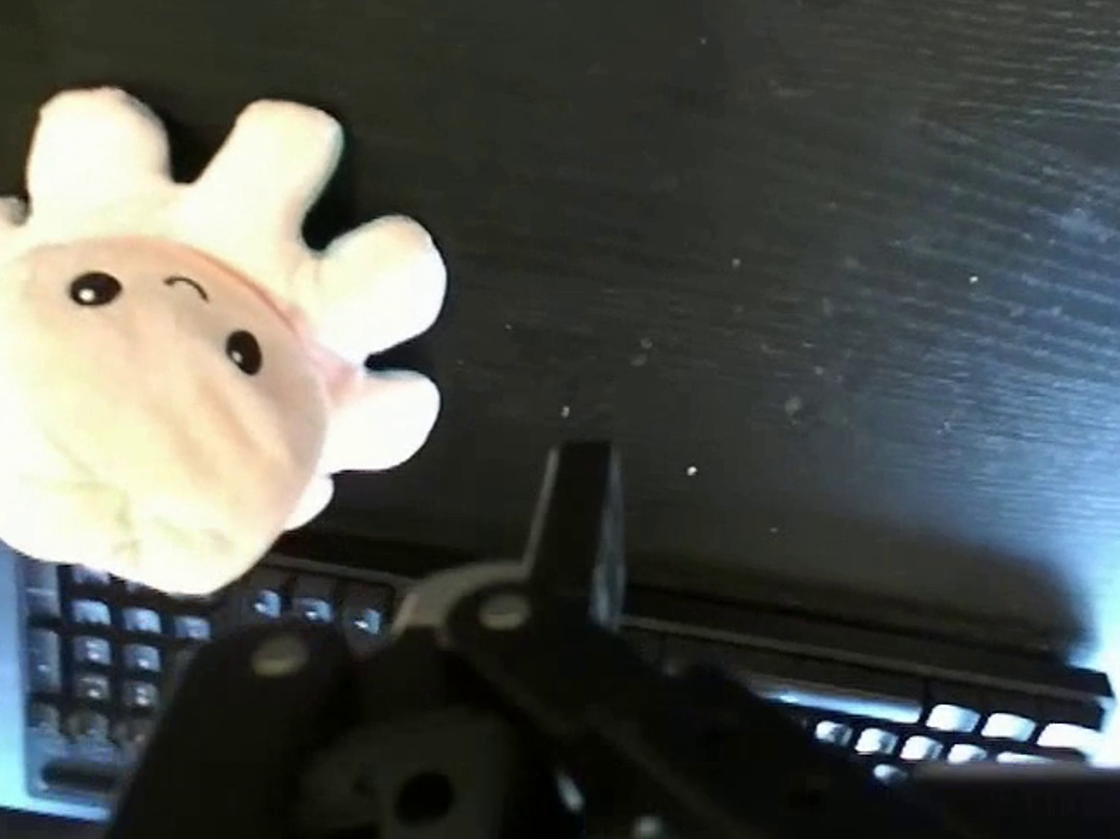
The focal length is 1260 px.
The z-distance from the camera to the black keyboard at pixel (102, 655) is 50.1 cm.
